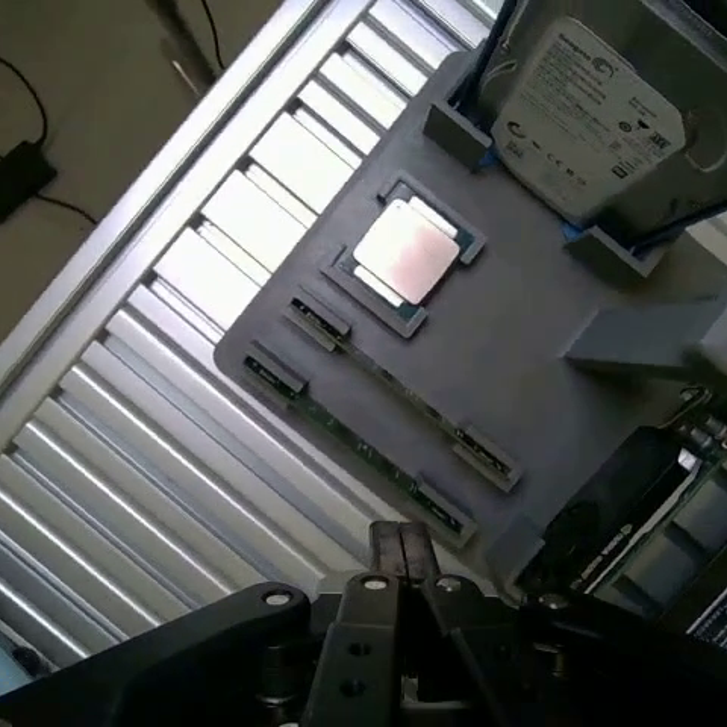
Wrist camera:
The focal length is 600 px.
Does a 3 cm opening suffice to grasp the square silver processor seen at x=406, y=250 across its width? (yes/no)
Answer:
no
